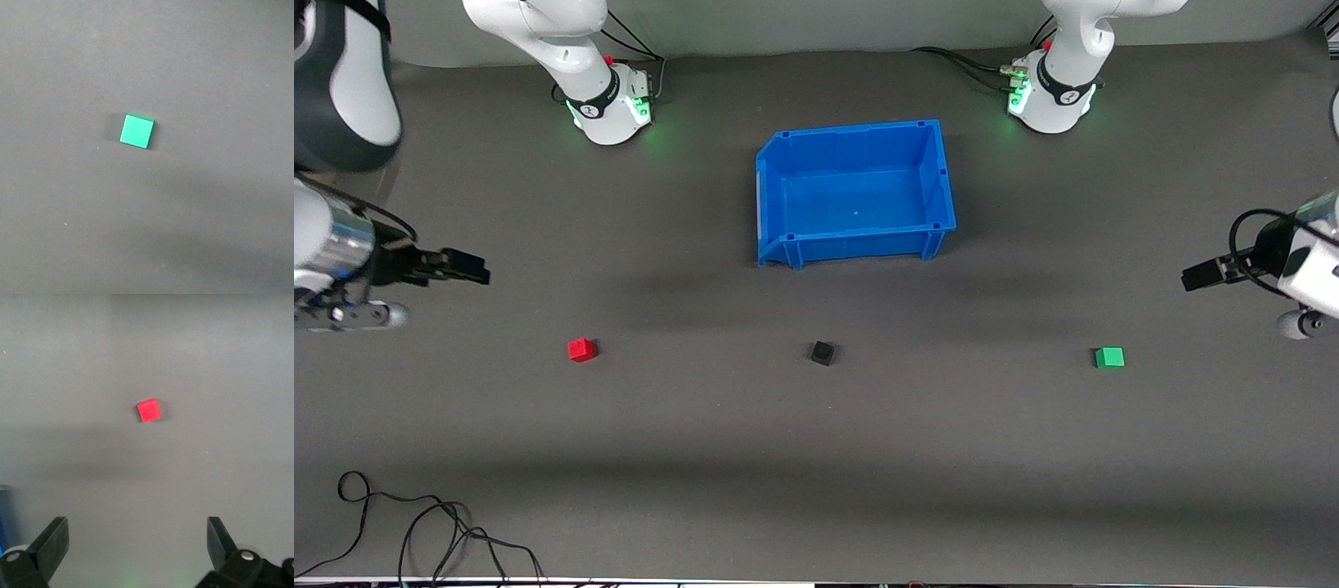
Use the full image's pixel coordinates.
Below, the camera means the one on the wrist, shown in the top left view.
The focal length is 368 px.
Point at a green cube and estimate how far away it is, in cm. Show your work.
Location: (138, 131)
Opposite edges: (122, 126), (150, 134)
Size in pixels = sqrt((150 - 122)^2 + (134 - 126)^2) = 29 px
Physical size: about 3.9 cm
Distance = focal length * physical size / size in pixels = 368 * 3.9 / 29 = 49.5 cm
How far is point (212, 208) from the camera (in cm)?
52.1
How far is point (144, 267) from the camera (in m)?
0.552
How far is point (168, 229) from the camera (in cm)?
53.4
